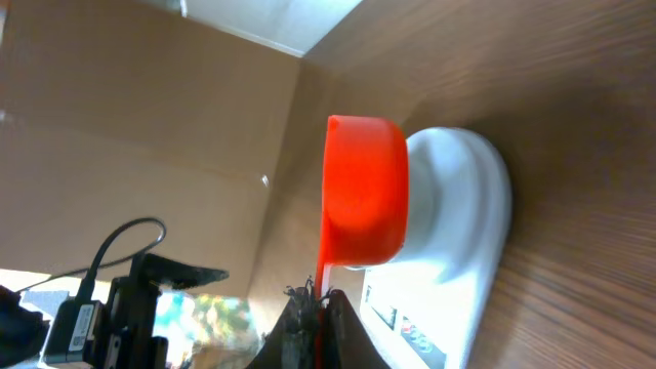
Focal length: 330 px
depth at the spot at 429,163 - 29 cm
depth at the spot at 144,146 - 96 cm
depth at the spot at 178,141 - 98 cm
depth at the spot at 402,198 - 11 cm
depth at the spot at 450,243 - 25 cm
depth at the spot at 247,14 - 86 cm
